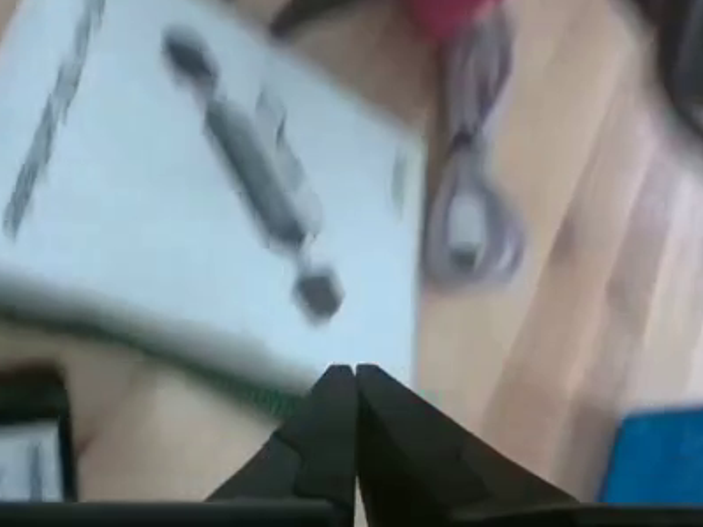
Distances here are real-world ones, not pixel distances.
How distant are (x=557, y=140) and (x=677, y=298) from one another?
12.5cm

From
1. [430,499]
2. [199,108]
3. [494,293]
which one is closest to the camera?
[430,499]

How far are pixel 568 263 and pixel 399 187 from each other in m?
0.12

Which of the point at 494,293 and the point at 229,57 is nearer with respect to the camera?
the point at 229,57

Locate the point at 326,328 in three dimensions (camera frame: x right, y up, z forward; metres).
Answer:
(-0.006, -0.016, 0.141)

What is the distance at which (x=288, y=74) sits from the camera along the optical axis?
0.15 metres

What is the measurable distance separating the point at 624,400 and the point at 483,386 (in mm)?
101

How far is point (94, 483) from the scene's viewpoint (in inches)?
5.04

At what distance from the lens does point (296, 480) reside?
61 millimetres

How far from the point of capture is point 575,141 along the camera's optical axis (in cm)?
27.1

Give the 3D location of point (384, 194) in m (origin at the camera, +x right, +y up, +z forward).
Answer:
(0.009, 0.019, 0.165)

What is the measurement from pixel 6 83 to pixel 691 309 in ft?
1.13

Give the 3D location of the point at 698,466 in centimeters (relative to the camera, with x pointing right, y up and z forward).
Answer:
(13.5, -7.9, 23.1)

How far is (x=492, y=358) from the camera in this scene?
8.72 inches

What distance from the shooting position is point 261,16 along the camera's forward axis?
6.74 inches

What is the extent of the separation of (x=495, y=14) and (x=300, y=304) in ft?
0.47

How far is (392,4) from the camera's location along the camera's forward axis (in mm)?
206

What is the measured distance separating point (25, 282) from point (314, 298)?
0.07 metres

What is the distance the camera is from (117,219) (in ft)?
0.36

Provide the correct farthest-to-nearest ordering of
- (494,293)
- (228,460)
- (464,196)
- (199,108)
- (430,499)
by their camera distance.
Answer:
(494,293)
(464,196)
(228,460)
(199,108)
(430,499)

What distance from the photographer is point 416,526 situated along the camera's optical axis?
6.6cm

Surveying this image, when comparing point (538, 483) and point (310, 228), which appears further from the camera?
point (310, 228)
